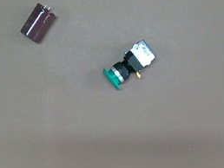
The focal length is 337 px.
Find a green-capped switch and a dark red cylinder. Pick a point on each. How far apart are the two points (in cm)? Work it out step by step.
Green-capped switch: pixel (127, 67), depth: about 51.0 cm
Dark red cylinder: pixel (39, 22), depth: about 49.8 cm
Difference across the image: about 14.6 cm
Depth difference = 51.0 - 49.8 = 1.2 cm
Straight-line distance = sqrt(difference across the image^2 + depth difference^2) = sqrt(14.6^2 + 1.2^2) = 14.6 cm
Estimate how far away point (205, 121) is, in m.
0.54
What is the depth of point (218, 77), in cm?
53.1
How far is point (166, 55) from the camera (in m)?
0.53
